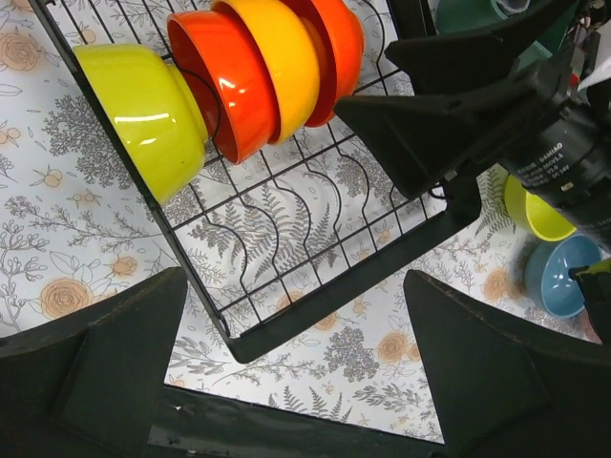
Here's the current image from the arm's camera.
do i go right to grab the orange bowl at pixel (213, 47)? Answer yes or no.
No.
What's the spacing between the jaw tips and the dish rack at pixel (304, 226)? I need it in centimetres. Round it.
24 cm.
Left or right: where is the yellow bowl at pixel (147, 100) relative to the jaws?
Left.
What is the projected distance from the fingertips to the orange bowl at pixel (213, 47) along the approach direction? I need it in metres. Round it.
0.15 m.
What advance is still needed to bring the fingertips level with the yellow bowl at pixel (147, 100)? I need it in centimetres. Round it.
12 cm.
